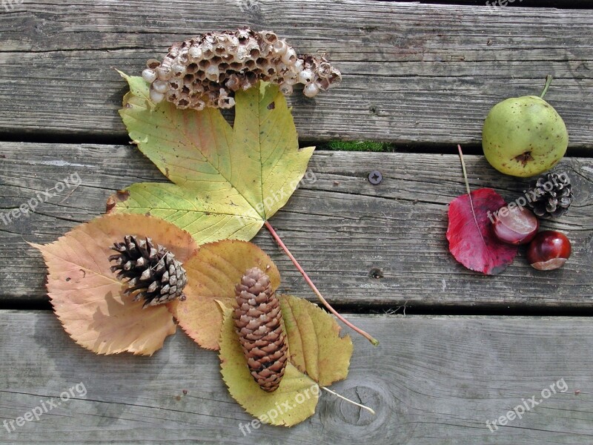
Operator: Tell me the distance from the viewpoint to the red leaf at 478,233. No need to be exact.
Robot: 51 cm
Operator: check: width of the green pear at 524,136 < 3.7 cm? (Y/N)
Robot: N
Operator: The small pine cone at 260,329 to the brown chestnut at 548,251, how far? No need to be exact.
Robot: 19 cm
